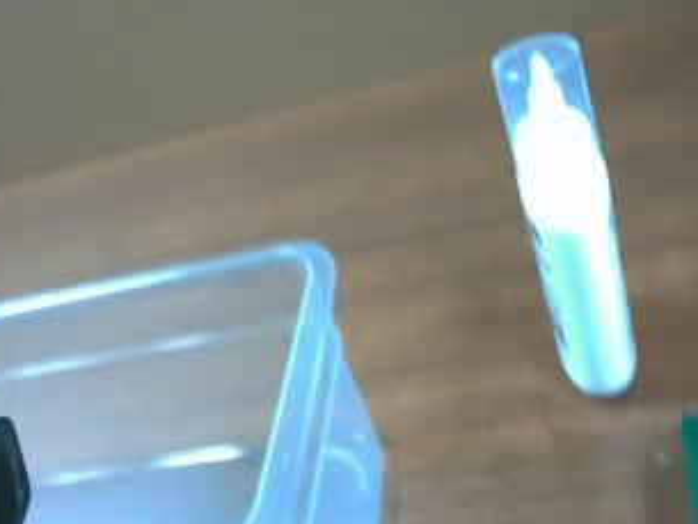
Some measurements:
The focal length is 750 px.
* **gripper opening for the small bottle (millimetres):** 29
